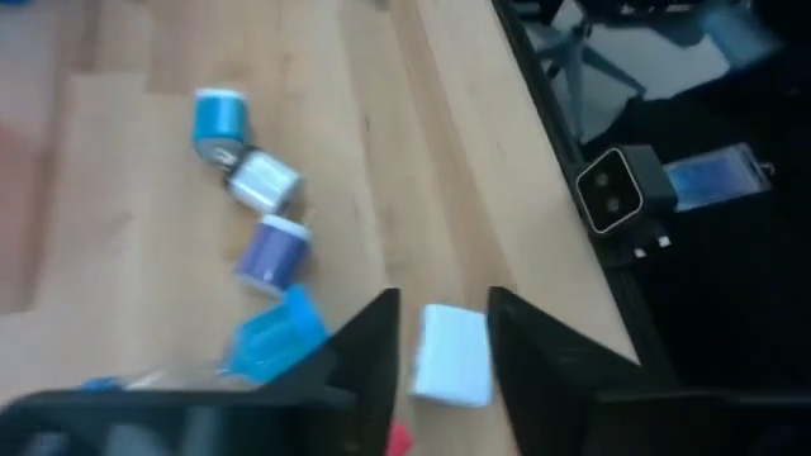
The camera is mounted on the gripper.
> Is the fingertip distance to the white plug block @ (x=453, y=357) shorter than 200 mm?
yes
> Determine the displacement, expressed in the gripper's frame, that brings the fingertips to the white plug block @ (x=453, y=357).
11 mm to the right, 73 mm down and 74 mm forward
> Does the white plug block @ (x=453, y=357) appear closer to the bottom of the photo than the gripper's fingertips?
yes
